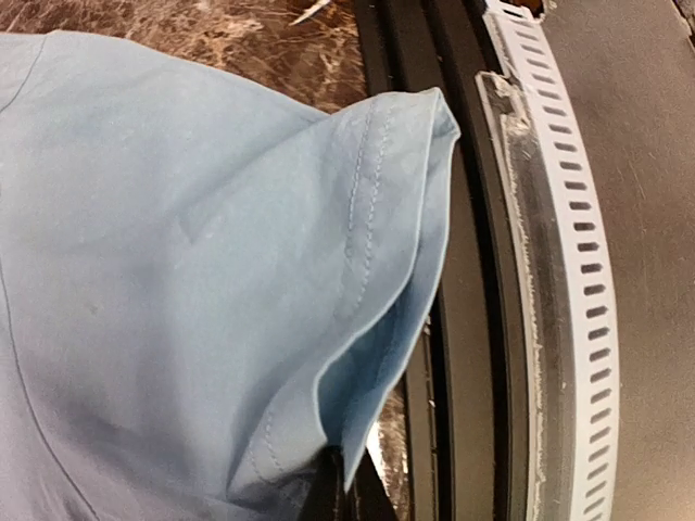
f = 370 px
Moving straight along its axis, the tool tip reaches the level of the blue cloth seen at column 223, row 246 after 4.7 cm.
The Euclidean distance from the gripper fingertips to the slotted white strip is 22.3 cm.
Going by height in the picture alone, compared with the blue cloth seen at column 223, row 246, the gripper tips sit lower.
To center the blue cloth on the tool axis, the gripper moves 4.0 cm left and 4.4 cm up.
